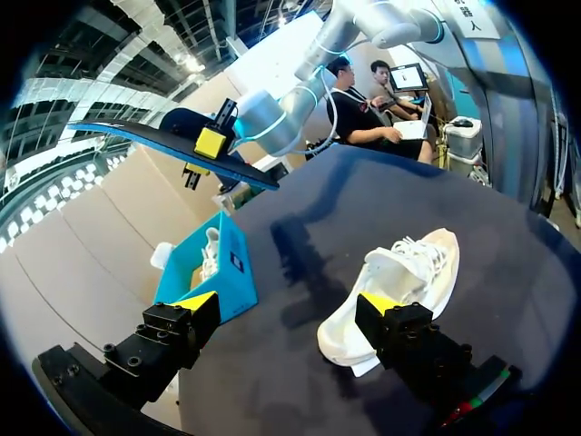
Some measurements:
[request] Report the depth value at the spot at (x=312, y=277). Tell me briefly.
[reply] I'd say 42.4 cm.
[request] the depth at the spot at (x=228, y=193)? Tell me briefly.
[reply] It's roughly 173.1 cm from the lens.
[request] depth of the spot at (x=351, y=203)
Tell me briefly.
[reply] Depth: 54.5 cm.
